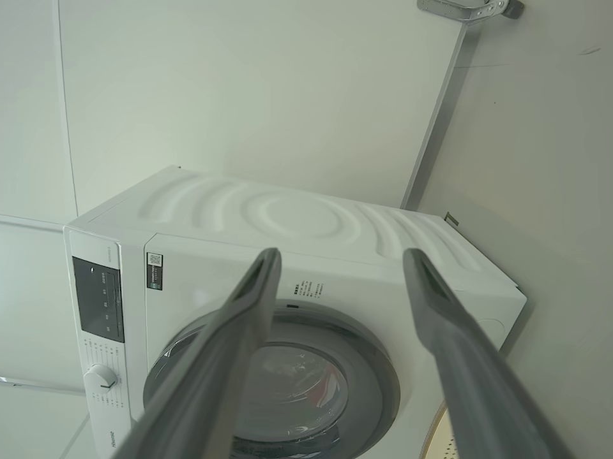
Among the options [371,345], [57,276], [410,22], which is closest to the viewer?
[371,345]

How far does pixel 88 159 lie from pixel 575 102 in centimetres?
120.1

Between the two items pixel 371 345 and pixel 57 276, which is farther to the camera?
pixel 57 276

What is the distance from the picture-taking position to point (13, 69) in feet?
2.801

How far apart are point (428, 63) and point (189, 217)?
788mm

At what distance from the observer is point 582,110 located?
50.6cm

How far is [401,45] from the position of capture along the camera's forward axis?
0.853 meters

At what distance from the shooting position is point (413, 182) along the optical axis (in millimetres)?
1041

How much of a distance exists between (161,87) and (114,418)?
79.0 centimetres

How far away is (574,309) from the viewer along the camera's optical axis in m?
0.461

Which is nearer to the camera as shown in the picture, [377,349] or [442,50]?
[377,349]

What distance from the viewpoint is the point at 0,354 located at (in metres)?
1.313

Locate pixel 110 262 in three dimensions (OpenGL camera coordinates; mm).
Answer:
(-282, -47, -471)

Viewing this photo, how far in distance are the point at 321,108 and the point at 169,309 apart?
681 millimetres

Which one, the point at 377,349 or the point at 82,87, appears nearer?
the point at 377,349

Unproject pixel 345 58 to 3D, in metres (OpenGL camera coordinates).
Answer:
(0.106, 0.474, -0.859)

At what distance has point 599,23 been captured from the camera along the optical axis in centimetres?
48.9

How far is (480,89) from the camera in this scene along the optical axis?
82.9cm

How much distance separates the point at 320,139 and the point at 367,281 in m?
0.581

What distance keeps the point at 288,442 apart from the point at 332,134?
2.606ft

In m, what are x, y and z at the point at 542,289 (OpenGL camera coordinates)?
(0.420, -0.108, -0.528)

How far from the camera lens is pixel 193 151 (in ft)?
3.119

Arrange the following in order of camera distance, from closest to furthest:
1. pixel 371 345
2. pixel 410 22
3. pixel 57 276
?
pixel 371 345 → pixel 410 22 → pixel 57 276
